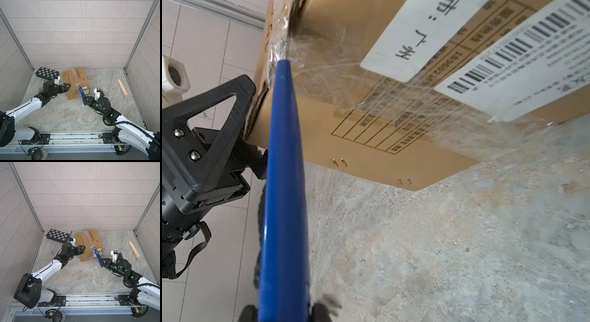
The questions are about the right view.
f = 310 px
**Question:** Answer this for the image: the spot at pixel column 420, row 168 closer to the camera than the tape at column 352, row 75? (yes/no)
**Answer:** No

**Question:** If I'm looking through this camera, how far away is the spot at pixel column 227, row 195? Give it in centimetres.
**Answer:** 24.2 cm

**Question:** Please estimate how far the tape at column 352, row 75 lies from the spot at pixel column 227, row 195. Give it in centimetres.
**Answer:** 14.8 cm

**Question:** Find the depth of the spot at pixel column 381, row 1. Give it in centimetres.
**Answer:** 14.2 cm

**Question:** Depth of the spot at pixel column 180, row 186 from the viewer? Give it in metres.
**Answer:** 0.187 m

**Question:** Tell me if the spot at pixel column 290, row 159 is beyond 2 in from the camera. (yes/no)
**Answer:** Yes

